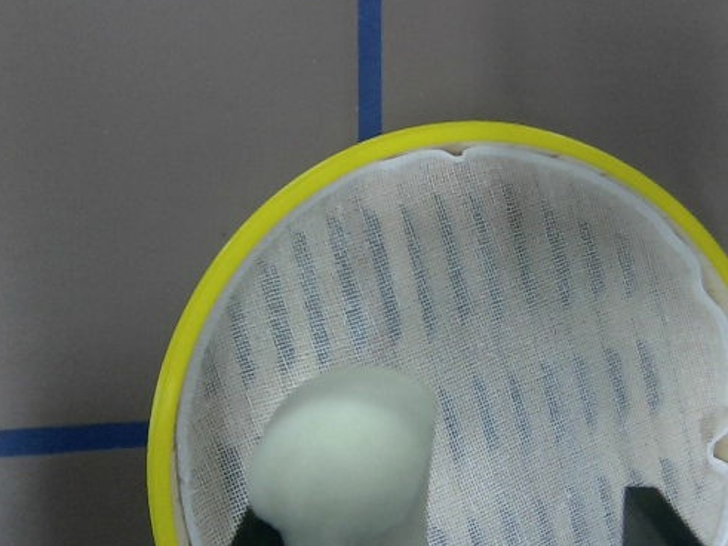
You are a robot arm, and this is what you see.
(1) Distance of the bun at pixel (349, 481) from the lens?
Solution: Roughly 163 millimeters from the viewpoint.
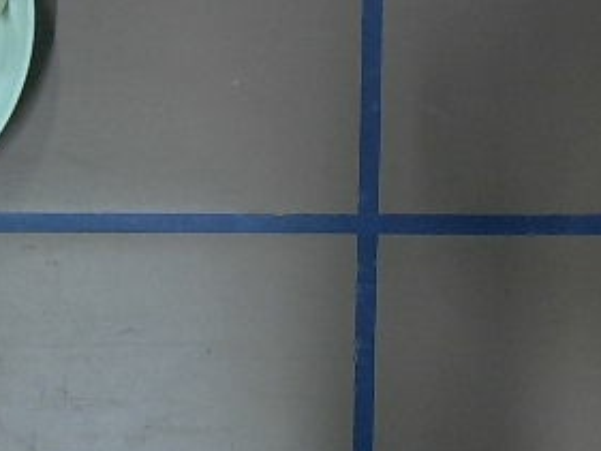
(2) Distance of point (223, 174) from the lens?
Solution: Roughly 493 millimeters from the viewpoint.
